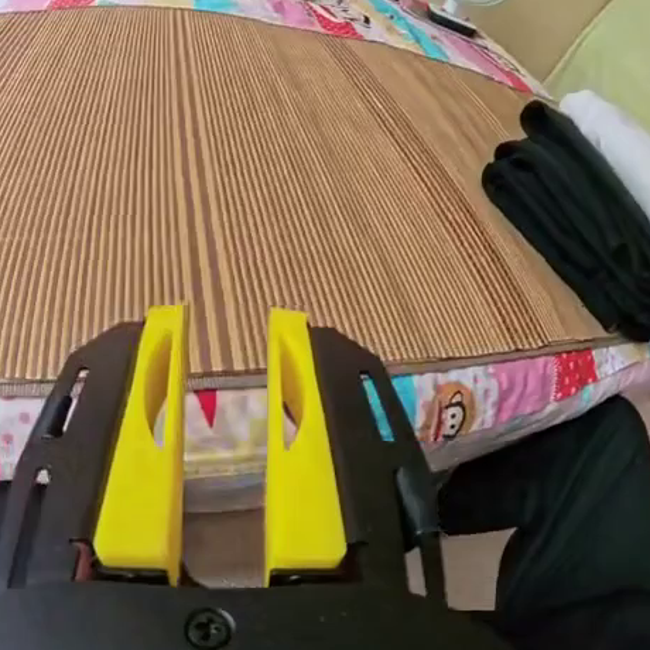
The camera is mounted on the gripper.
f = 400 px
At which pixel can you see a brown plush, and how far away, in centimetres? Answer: I can't find the brown plush in this picture.
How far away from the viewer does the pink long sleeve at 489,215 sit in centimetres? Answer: I can't find the pink long sleeve in this picture.
